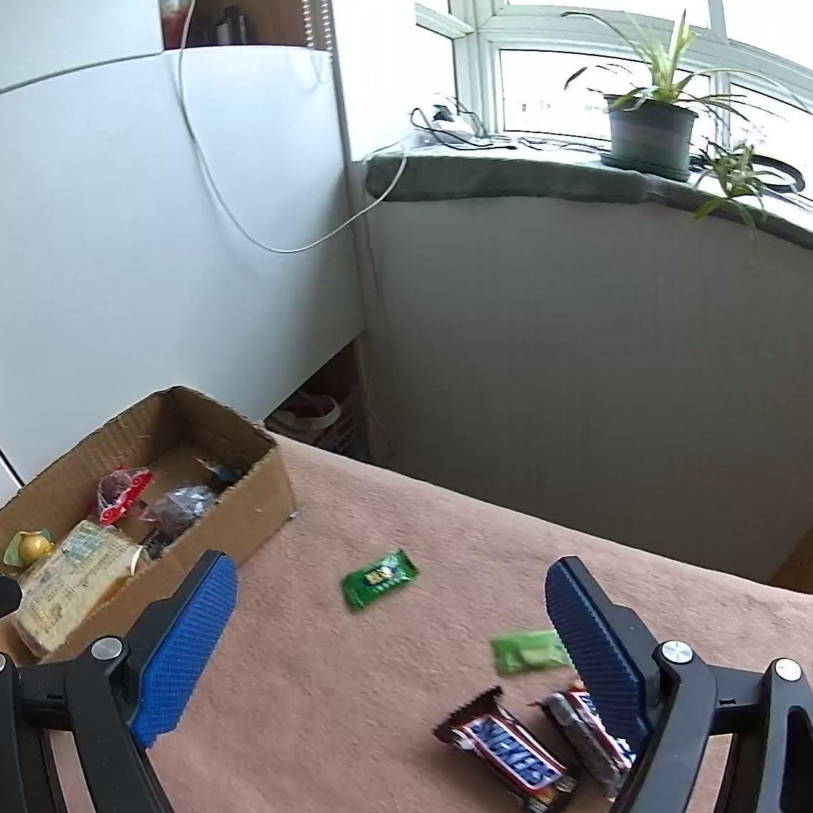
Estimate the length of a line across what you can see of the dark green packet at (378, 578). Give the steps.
Actual size ≈ 4.9 cm
Opposite edges: (344, 598), (411, 560)
Apparent size = √((411 - 344)² + (598 - 560)²) = 77 px
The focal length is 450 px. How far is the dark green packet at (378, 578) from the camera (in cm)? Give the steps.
Depth = focal length × actual size / apparent size = 450 × 4.9 / 77 = 28.6 cm
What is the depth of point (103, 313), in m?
0.36
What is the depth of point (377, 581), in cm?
26.5
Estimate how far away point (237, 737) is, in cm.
19.6
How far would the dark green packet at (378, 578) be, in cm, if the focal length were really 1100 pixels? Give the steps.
Depth = focal length × actual size / apparent size = 1100 × 4.9 / 77 = 70.0 cm
